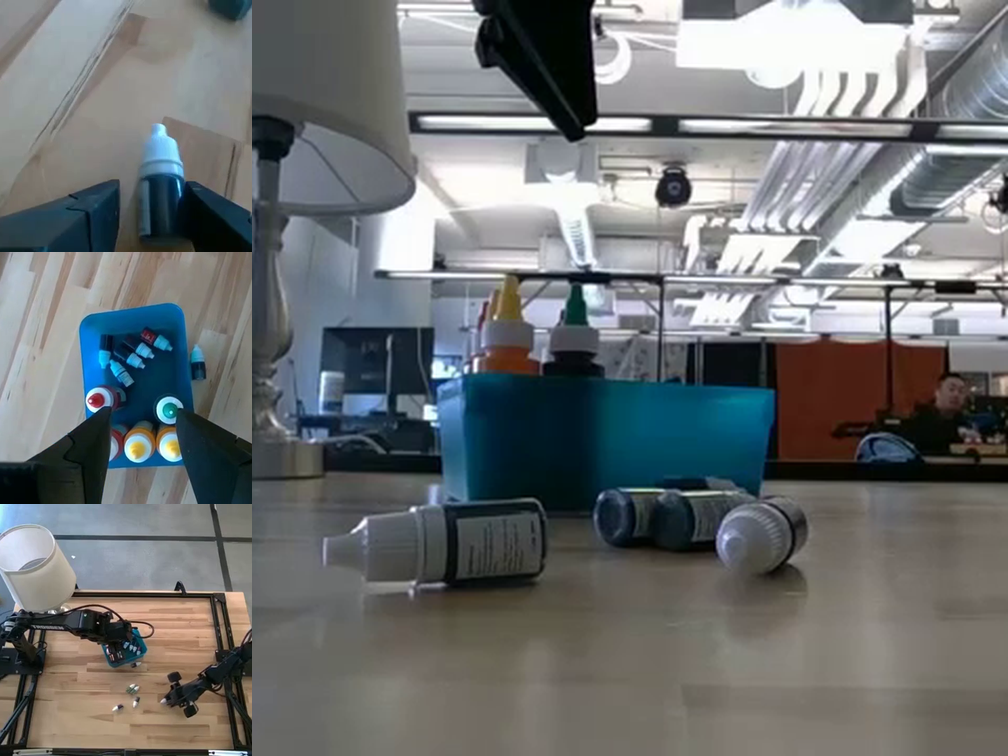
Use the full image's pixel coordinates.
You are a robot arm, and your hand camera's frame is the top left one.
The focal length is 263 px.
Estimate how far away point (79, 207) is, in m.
0.073
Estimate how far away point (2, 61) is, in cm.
13.8
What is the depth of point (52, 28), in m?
0.150
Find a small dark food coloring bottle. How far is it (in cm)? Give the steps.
Pixel: (159, 193)
Edges: (138, 182), (184, 185)
Size in the image = √((184 − 138)² + (185 − 182)²) = 46 px
Real size ≈ 1.8 cm
Depth = focal length × real size / size in the image = 263 × 1.8 / 46 = 10.3 cm
